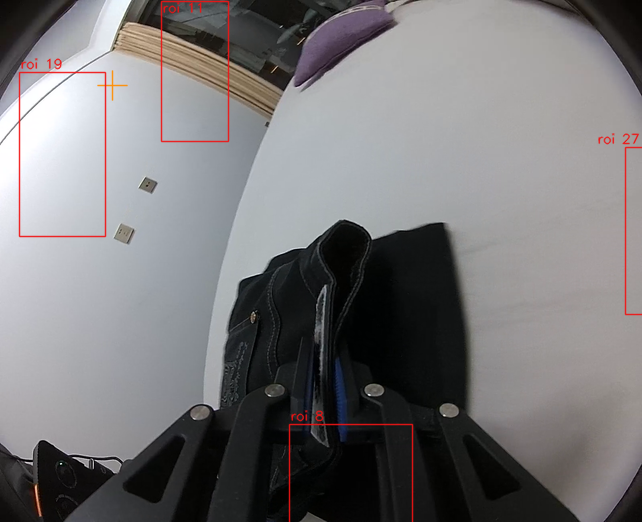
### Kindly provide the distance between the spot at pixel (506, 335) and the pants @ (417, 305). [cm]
around 6.2 cm

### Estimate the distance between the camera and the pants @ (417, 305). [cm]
around 15.0 cm

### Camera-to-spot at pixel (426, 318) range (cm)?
around 14.3 cm

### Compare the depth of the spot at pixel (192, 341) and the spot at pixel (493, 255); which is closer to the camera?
the spot at pixel (493, 255)

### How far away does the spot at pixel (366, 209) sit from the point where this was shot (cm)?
around 21.7 cm

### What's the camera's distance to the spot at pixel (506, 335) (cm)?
around 9.9 cm

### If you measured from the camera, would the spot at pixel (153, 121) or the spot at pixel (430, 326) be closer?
the spot at pixel (430, 326)

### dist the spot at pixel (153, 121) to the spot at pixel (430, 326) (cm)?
around 205.0 cm

